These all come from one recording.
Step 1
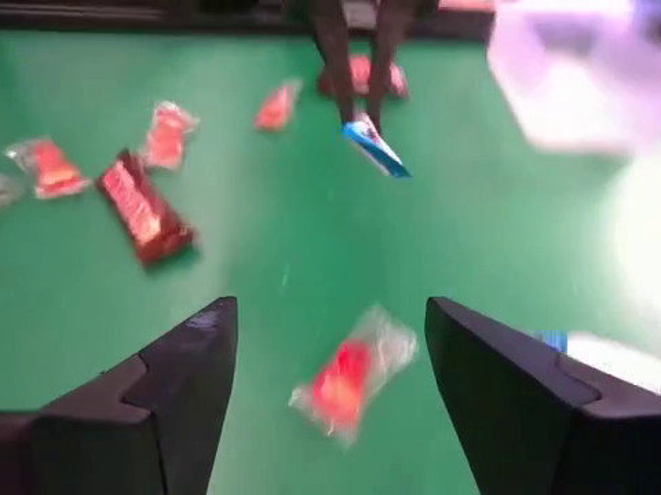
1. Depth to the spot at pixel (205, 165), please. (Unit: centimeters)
Looking through the camera, the spot at pixel (205, 165) is about 35.1 centimetres away.
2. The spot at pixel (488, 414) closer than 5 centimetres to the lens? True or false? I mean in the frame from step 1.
false
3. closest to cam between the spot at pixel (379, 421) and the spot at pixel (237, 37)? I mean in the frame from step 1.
Of the spot at pixel (379, 421) and the spot at pixel (237, 37), nearest the camera position is the spot at pixel (379, 421).
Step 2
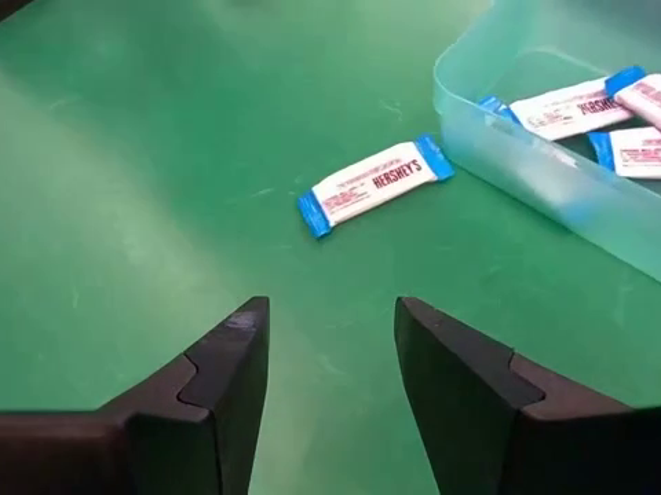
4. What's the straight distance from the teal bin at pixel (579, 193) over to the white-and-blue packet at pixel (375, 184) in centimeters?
Taking depth into account, the teal bin at pixel (579, 193) and the white-and-blue packet at pixel (375, 184) are 10.8 centimetres apart.
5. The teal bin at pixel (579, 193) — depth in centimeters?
From where the picture was taken, the teal bin at pixel (579, 193) is about 22.5 centimetres away.
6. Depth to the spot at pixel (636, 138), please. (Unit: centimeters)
The range from the camera to the spot at pixel (636, 138) is 26.3 centimetres.
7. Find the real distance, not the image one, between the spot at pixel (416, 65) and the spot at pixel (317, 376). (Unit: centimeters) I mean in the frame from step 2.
The real-world distance between the spot at pixel (416, 65) and the spot at pixel (317, 376) is approximately 22.6 centimetres.
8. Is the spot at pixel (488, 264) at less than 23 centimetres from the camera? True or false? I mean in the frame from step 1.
false
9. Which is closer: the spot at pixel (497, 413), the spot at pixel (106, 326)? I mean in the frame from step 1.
Looking at the spot at pixel (497, 413) and the spot at pixel (106, 326), the camera sits closer to the spot at pixel (497, 413).
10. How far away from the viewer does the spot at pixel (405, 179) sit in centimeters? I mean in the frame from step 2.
The distance between the lens and the spot at pixel (405, 179) is 27.7 centimetres.
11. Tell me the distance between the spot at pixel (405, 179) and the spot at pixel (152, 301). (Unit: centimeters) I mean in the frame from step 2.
The Euclidean distance from the spot at pixel (405, 179) to the spot at pixel (152, 301) measures 17.6 centimetres.
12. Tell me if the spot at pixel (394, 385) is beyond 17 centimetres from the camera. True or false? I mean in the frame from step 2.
true
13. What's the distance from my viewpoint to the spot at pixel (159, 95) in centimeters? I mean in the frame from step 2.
The depth of the spot at pixel (159, 95) is 35.1 centimetres.
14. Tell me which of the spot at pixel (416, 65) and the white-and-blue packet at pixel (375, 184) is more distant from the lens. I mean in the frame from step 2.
Measured from the camera, the farther of the spot at pixel (416, 65) and the white-and-blue packet at pixel (375, 184) is the spot at pixel (416, 65).
